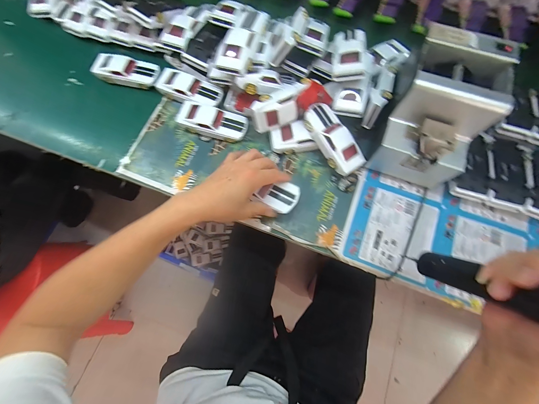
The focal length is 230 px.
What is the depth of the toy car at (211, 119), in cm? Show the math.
Opposite edges: (178, 111), (246, 133)
Actual size ≈ 13.7 cm
Size in the image = √((246 − 178)² + (133 − 111)²) = 71 px
Distance from the camera = focal length × actual size ÷ size in the image = 230 × 13.7 ÷ 71 = 44.4 cm
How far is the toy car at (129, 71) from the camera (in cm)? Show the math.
Opposite edges: (91, 64), (158, 76)
Actual size ≈ 14.0 cm
Size in the image = √((158 − 91)² + (76 − 64)²) = 68 px
Distance from the camera = focal length × actual size ÷ size in the image = 230 × 14.0 ÷ 68 = 47.4 cm
